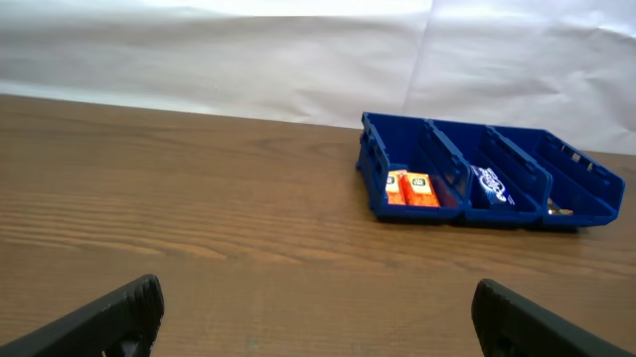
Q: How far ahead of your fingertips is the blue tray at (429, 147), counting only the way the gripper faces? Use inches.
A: 14.2
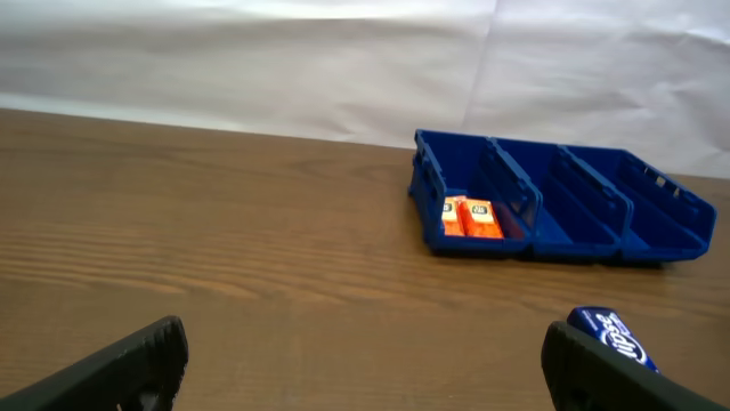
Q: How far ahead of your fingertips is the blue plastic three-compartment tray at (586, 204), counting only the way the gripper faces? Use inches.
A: 12.8
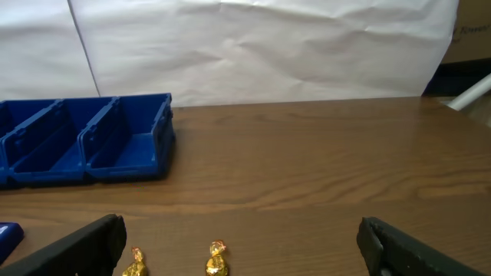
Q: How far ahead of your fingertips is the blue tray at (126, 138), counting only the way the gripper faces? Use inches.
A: 13.4
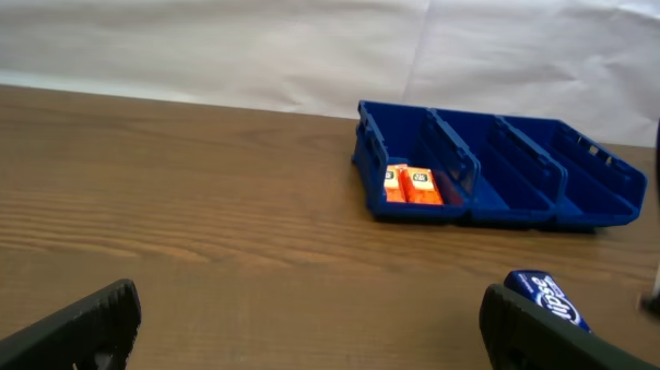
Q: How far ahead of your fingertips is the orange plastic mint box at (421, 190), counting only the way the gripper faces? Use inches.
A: 11.2
